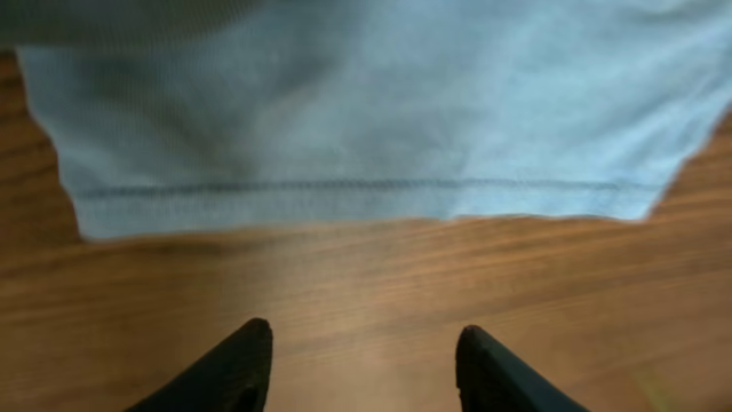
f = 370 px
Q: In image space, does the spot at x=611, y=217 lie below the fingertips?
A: no
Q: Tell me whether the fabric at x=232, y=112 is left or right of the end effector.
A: left
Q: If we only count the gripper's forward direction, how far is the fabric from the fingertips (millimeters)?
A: 30
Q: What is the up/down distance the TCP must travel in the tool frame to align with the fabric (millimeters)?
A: up by 51
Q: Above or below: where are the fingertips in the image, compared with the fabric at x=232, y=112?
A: below
